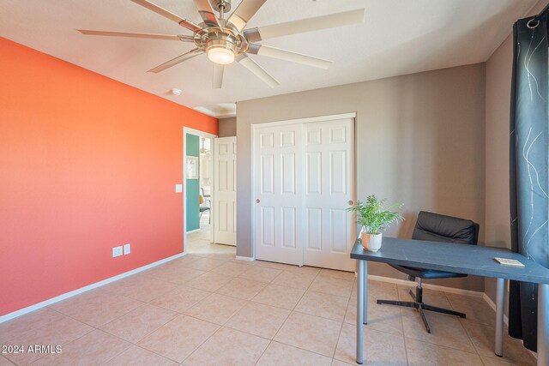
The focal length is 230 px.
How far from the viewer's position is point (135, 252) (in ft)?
10.3

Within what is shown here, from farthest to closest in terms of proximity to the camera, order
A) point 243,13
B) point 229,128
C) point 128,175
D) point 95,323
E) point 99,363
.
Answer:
point 229,128
point 128,175
point 95,323
point 99,363
point 243,13

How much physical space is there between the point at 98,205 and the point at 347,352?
3.01 metres

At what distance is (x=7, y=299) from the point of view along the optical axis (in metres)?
2.06

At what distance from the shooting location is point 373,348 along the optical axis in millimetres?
1727

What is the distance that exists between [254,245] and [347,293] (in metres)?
1.58

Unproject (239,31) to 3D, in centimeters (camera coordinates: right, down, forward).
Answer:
(-21, -90, 136)

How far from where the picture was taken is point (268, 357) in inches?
64.4

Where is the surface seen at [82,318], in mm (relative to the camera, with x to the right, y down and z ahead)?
(-1756, 1242, 2100)

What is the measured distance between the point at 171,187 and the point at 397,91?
349 cm

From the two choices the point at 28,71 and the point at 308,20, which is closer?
the point at 308,20

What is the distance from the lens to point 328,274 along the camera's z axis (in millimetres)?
3064

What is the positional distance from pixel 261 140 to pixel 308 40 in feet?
5.58

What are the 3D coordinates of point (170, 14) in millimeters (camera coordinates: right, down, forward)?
(-538, -872, 1183)

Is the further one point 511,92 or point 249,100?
point 249,100

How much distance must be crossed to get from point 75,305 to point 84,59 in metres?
2.53

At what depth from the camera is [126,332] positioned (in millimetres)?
1913

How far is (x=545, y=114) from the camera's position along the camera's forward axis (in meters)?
1.57

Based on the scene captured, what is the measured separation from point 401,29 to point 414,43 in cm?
30

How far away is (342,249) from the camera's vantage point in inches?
123

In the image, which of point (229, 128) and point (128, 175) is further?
point (229, 128)

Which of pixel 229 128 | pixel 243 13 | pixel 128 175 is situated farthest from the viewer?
pixel 229 128

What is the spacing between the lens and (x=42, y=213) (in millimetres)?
2279
